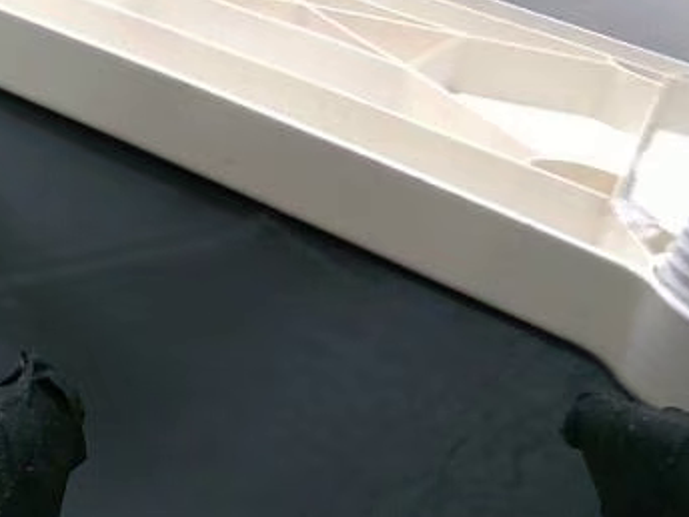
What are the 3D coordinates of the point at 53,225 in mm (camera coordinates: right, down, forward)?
(-99, -11, 270)

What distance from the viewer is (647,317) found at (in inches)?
10.29

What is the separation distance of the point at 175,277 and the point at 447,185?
0.325 feet

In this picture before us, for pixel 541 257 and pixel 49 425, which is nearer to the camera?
pixel 49 425

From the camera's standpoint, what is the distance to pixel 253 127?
0.302 metres

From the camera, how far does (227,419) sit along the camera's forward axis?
0.689 ft

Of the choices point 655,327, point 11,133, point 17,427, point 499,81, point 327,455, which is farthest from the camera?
point 499,81

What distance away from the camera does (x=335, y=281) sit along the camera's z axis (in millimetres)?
279

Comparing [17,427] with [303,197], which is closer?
[17,427]

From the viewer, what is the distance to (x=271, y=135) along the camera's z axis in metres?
0.301

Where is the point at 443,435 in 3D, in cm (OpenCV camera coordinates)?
(2.7, 5.0, 22.6)

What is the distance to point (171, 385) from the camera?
21.6cm

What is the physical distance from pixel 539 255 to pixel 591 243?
0.017m

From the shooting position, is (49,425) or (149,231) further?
(149,231)

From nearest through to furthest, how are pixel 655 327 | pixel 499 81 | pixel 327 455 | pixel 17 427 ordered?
pixel 17 427 → pixel 327 455 → pixel 655 327 → pixel 499 81

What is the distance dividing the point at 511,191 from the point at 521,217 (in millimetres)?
14

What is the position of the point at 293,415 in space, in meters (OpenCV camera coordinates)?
(-0.014, 0.043, 0.218)

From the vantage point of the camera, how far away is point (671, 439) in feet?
0.276

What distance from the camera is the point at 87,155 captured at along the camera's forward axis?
12.39 inches

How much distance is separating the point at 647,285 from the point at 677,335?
0.059 feet

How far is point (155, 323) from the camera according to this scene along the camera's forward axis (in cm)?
23.9

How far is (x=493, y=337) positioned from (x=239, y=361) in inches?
3.49

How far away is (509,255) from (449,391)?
6.1 centimetres
